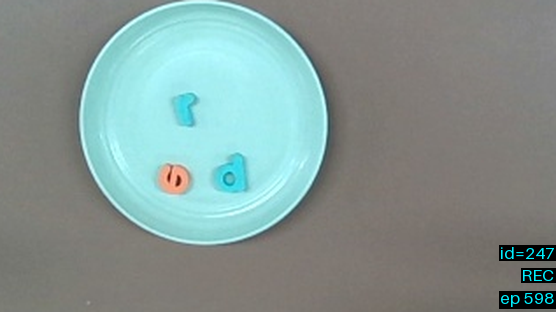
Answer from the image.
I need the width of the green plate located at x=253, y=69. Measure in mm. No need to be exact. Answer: In reality, the green plate located at x=253, y=69 is 201 millimeters wide.
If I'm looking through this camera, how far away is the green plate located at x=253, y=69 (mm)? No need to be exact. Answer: As far as I can tell, the green plate located at x=253, y=69 is 559 millimeters from the camera.
